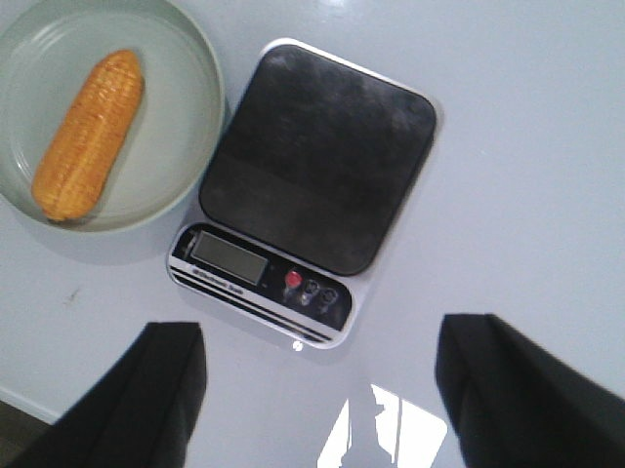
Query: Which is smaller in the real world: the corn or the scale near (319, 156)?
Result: corn
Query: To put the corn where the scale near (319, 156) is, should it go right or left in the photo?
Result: right
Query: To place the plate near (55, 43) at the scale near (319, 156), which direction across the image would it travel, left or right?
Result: right
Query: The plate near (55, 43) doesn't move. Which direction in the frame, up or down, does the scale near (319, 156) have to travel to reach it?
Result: up
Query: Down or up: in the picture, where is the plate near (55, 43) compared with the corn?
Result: up
